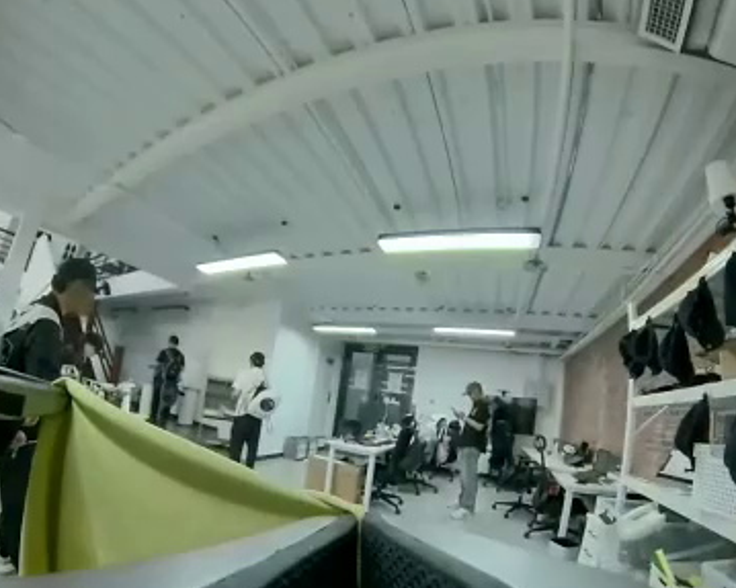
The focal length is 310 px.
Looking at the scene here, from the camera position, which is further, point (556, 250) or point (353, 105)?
point (556, 250)

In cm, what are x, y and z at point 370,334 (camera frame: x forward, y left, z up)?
(548.8, -3.7, -72.0)

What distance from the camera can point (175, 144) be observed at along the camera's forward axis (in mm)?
1876

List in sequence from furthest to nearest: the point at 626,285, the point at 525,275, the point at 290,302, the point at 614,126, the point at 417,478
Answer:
the point at 290,302, the point at 417,478, the point at 525,275, the point at 626,285, the point at 614,126

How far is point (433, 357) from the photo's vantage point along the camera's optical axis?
5.314 meters

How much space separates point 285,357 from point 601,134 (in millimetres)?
5010

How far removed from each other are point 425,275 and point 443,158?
1879 mm

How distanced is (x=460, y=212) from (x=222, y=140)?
6.109 ft

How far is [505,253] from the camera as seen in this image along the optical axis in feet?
9.502

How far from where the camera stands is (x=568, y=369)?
4.631 meters

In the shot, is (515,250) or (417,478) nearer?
(515,250)

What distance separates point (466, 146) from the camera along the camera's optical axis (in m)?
1.917

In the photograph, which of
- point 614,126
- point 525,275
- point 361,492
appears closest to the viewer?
point 614,126

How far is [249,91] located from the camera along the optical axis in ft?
5.401

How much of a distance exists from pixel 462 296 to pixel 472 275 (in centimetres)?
66.6

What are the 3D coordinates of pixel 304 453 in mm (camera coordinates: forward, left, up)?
(5013, 1169, -2849)

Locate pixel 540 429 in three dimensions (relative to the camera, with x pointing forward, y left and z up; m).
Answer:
(4.512, -2.965, -2.172)

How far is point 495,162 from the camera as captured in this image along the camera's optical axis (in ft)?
6.516

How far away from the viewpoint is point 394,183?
93.07 inches

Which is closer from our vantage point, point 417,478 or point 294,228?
point 294,228

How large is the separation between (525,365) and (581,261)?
2878 mm

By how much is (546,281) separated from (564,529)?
2.611m

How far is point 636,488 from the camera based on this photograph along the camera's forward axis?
99.0 cm
